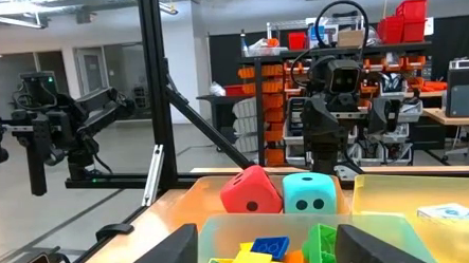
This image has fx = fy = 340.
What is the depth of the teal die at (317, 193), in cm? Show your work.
Physical span ≈ 7.7 cm
Opposite edges: (284, 193), (336, 193)
Span in pixels = 336 - 284 = 52 px
Distance from the camera = focal length × physical span / span in pixels = 340 × 7.7 / 52 = 50.3 cm
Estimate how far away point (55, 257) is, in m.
0.458
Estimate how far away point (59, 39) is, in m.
4.995
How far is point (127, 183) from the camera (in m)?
0.842
